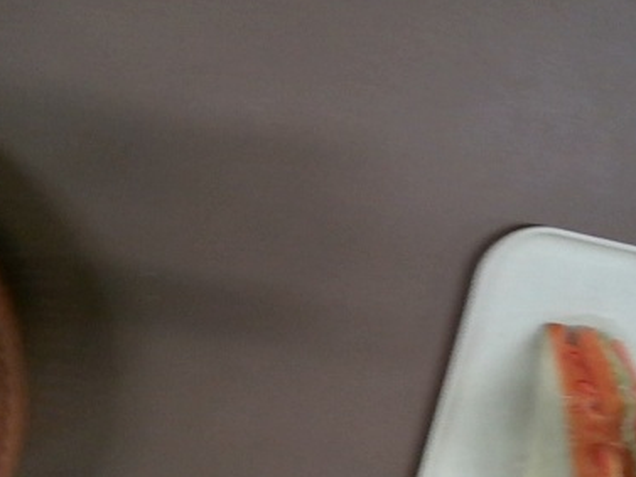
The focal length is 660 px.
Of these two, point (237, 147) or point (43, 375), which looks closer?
point (237, 147)

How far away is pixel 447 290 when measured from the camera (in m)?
0.36

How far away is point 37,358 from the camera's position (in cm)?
38.6

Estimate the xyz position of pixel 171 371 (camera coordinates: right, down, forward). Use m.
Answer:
(-0.087, 0.079, 0.382)

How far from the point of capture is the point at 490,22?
1.103 ft

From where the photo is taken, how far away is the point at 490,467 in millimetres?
378

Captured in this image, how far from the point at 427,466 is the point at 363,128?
0.657 feet

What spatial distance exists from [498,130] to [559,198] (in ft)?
0.16

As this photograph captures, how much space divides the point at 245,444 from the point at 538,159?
0.23 m

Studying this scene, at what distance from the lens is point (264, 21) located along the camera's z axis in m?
0.34

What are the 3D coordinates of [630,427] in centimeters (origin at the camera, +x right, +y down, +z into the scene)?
(15.1, 9.1, 30.5)

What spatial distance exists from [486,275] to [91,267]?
221 millimetres

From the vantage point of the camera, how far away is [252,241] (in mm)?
365

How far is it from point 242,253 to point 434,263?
0.11 metres

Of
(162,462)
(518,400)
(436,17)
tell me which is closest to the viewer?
(436,17)

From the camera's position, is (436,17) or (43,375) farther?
(43,375)

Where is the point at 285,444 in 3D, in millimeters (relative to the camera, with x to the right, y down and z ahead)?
(-19, 125, 386)

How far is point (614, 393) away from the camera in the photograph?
31.7 centimetres

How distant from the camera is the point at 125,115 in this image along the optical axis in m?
0.36

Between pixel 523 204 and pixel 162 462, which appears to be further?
pixel 162 462

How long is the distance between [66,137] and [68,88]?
0.03m

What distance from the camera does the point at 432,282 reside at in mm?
362

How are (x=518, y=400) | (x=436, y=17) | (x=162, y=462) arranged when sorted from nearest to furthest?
(x=436, y=17) → (x=518, y=400) → (x=162, y=462)
